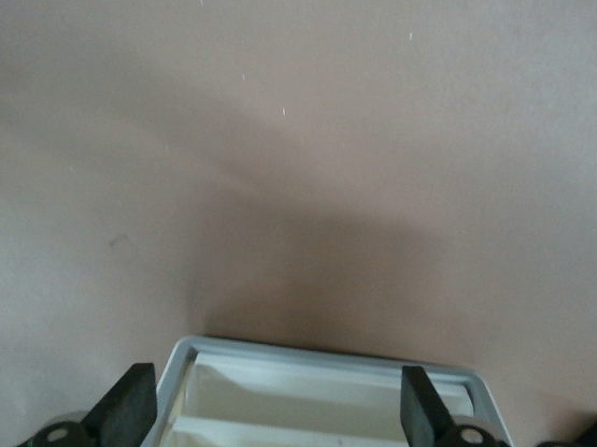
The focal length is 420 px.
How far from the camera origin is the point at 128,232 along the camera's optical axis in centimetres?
35.2

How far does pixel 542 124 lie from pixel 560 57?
0.138ft

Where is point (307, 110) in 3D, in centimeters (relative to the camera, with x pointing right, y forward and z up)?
(0.6, 29.1, 7.9)

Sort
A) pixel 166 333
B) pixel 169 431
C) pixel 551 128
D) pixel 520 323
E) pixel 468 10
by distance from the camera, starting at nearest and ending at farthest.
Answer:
pixel 468 10 < pixel 551 128 < pixel 169 431 < pixel 520 323 < pixel 166 333

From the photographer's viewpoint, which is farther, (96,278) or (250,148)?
(96,278)

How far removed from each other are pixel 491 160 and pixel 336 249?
13.3cm

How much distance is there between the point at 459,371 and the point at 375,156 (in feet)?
0.729

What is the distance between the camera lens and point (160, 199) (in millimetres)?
334

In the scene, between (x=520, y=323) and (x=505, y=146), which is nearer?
(x=505, y=146)

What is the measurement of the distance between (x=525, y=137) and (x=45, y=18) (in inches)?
13.16

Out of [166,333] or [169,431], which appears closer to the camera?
[169,431]

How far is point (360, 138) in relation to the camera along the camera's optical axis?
0.973ft

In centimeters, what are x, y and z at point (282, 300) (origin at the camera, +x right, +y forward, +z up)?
(-1.4, 36.9, -6.8)

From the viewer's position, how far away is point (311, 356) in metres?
0.379

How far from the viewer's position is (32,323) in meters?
0.411

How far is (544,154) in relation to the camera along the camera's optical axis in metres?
0.289

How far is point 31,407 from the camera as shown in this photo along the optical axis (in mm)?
471

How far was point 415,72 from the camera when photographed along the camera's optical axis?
27.3 centimetres

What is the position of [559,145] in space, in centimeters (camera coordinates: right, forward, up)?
(18.1, 28.5, 5.4)

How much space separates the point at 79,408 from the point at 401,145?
447mm

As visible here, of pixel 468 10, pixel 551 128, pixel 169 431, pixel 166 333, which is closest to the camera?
pixel 468 10

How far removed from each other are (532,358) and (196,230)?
321 mm

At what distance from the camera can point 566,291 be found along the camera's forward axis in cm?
33.7
